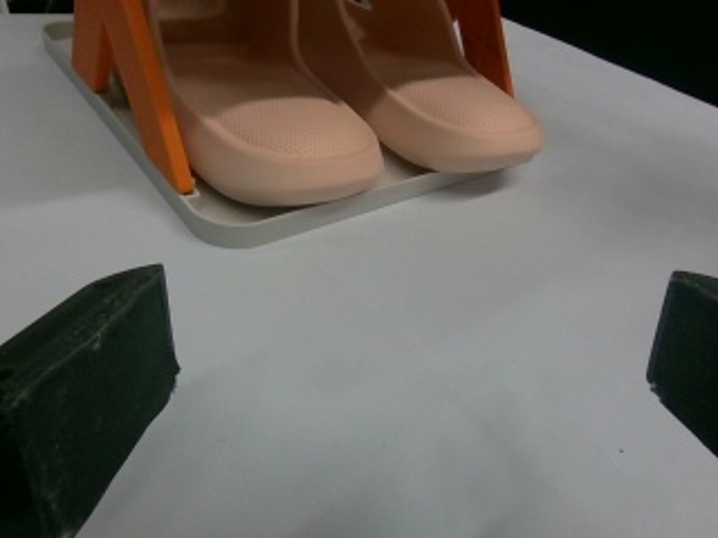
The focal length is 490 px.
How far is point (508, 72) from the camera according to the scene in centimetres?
33.4

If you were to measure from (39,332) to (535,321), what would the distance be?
179mm

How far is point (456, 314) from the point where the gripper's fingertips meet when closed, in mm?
90

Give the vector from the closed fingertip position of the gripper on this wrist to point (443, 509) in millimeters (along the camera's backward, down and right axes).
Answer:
(-23, 60, 12)

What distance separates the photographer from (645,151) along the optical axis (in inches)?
14.59

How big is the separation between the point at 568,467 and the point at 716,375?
0.092 meters

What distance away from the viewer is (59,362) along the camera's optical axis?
62 mm

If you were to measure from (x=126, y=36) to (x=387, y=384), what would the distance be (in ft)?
0.559

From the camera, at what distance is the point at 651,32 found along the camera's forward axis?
2.133 ft

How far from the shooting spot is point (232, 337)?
0.557 ft

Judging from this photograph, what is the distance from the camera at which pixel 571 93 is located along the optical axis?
17.86 inches

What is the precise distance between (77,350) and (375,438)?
103 mm

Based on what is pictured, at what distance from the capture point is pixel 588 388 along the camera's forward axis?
179 millimetres

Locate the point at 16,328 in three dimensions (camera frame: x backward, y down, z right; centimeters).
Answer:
(-15.7, 1.9, -11.0)

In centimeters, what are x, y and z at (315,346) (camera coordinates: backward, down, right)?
(-17.3, 2.7, -1.5)

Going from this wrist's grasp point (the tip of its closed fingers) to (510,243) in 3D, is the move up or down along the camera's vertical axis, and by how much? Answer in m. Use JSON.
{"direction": "up", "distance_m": 0.021}

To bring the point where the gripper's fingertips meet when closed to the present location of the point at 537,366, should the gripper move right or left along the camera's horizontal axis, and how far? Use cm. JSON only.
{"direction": "right", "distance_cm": 5.7}

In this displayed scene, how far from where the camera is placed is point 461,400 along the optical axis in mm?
166

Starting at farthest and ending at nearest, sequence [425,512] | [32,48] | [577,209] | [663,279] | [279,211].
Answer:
1. [32,48]
2. [577,209]
3. [663,279]
4. [279,211]
5. [425,512]

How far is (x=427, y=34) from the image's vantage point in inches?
12.76

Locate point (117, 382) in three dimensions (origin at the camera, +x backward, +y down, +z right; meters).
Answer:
(-0.075, 0.017, -0.037)

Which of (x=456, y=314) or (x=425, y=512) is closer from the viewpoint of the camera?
(x=425, y=512)

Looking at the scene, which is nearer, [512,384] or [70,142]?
[512,384]

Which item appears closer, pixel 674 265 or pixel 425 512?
pixel 425 512

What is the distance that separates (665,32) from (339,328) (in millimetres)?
704

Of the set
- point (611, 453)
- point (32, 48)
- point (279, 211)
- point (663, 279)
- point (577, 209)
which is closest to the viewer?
point (611, 453)

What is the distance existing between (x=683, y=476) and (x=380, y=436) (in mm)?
101
